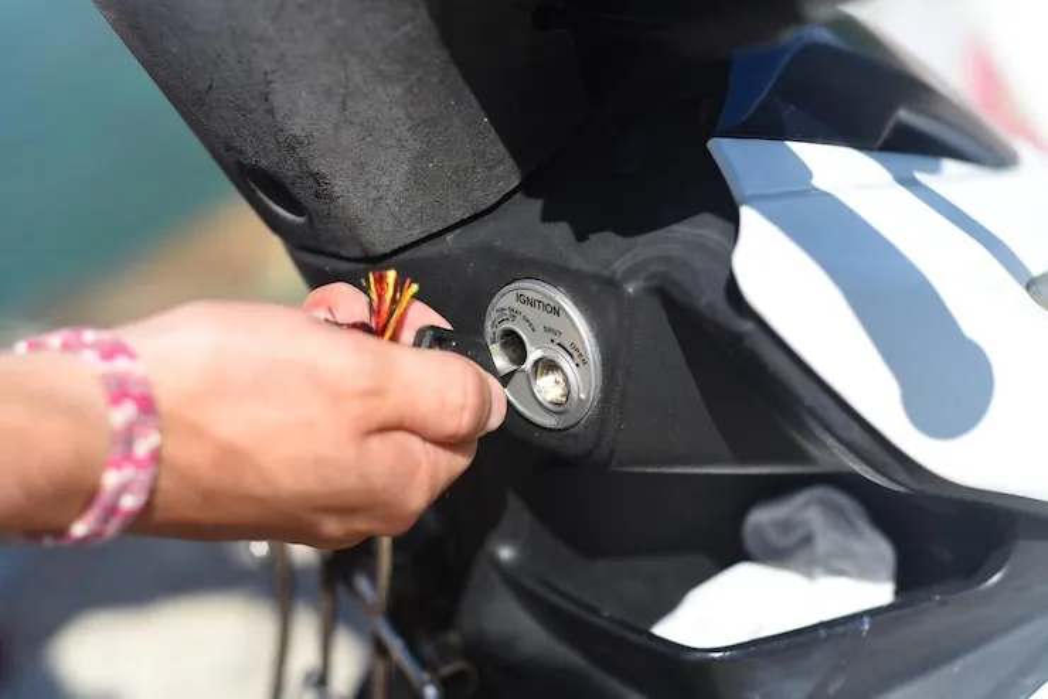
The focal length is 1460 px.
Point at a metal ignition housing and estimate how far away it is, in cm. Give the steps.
Position in the image: (545, 353)
Edges: (519, 280), (574, 425)
Span in pixels = √((574 − 519)² + (425 − 280)²) = 155 px
Actual span ≈ 4.9 cm
Depth = focal length × actual span ÷ span in pixels = 1460 × 4.9 ÷ 155 = 46.2 cm
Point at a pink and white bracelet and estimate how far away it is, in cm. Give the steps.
Position in the image: (125, 433)
Edges: (102, 331), (122, 532)
Span in pixels = √((122 − 102)² + (532 − 331)²) = 202 px
Actual span ≈ 5.2 cm
Depth = focal length × actual span ÷ span in pixels = 1460 × 5.2 ÷ 202 = 37.6 cm
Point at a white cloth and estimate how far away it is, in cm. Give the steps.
Position in the image: (790, 575)
Edges: (655, 634), (878, 532)
Span in pixels = √((878 − 655)² + (634 − 532)²) = 245 px
Actual span ≈ 9.6 cm
Depth = focal length × actual span ÷ span in pixels = 1460 × 9.6 ÷ 245 = 57.2 cm
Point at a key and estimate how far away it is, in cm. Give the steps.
Position in the image: (472, 350)
Edges: (417, 333), (521, 365)
Span in pixels = √((521 − 417)² + (365 − 333)²) = 109 px
Actual span ≈ 3.4 cm
Depth = focal length × actual span ÷ span in pixels = 1460 × 3.4 ÷ 109 = 45.5 cm
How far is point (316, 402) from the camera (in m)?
0.393
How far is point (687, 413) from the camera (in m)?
0.464
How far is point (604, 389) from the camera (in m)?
0.460
